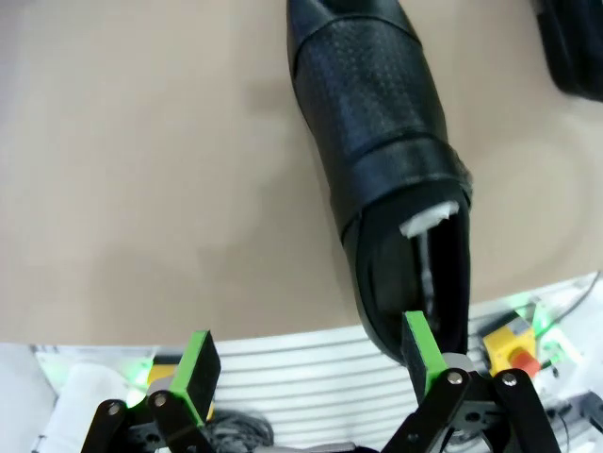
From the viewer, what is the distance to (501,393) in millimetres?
80

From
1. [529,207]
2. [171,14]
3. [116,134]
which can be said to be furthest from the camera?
[529,207]

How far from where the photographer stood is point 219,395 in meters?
0.470

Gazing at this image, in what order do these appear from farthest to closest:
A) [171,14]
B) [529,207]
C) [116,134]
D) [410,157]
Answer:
[529,207]
[116,134]
[171,14]
[410,157]

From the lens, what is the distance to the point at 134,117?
0.211m

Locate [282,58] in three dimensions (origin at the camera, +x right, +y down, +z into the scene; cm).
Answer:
(-1.4, -11.5, 20.6)

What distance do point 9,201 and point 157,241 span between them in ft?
0.505

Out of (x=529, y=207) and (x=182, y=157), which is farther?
(x=529, y=207)

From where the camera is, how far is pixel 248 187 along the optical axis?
0.769 feet

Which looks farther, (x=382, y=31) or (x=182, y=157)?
(x=182, y=157)

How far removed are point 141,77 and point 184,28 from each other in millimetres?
45

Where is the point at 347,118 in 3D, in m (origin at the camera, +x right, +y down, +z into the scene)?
(0.022, -0.057, 0.163)

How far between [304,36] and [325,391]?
18.28 inches

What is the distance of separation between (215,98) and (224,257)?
115 mm

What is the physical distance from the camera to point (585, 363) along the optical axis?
374mm

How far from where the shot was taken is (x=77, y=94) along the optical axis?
20.0 centimetres

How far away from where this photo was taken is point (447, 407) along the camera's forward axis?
7.8 cm

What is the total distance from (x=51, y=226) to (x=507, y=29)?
40.5 centimetres

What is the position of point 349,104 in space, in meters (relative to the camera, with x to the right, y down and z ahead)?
(0.023, -0.064, 0.162)

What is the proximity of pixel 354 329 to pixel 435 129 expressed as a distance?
1.102 ft

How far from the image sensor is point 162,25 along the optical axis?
0.191 metres

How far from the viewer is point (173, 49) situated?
198 millimetres

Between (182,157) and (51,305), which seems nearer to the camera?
(182,157)
